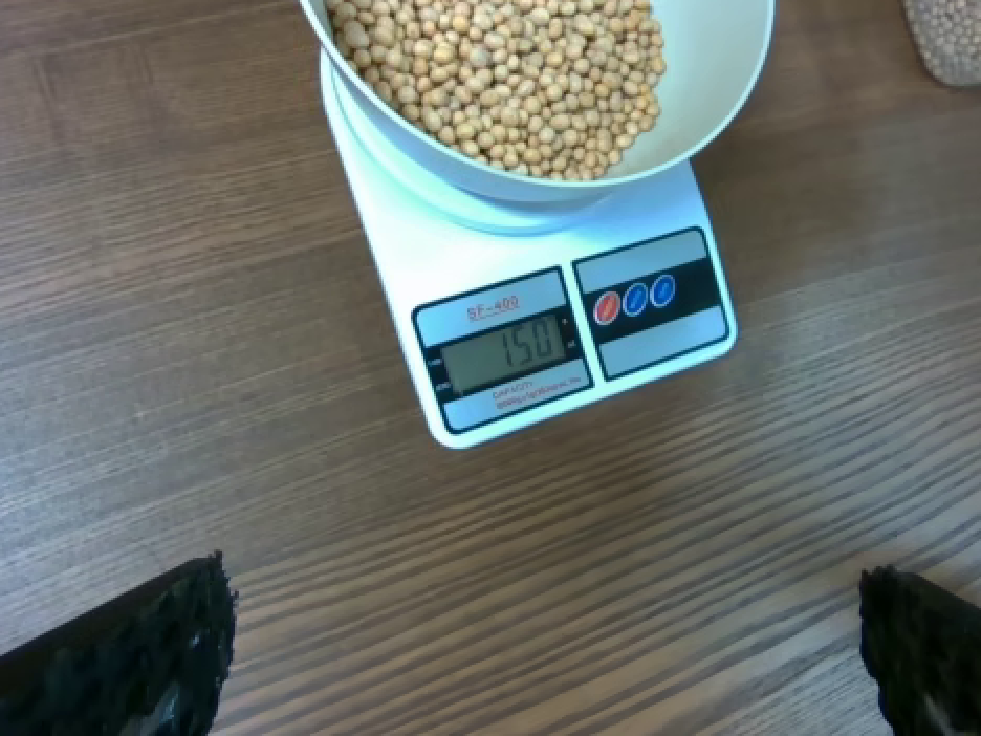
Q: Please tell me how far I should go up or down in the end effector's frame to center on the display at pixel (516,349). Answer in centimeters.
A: Down by 5.2 centimeters.
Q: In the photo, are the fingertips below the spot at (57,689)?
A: No.
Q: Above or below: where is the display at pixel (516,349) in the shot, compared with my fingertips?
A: Above.
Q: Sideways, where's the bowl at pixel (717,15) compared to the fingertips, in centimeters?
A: Right by 6.0 centimeters.
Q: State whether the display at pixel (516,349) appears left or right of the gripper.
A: Left.
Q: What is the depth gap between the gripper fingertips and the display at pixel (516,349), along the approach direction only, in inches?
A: 7.6 inches.
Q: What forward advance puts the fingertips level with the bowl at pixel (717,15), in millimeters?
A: 229 millimeters.
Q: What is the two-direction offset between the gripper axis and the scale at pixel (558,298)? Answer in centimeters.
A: Left by 0.3 centimeters, down by 3.5 centimeters.
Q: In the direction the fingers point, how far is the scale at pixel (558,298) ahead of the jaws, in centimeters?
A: 20.8 centimeters.
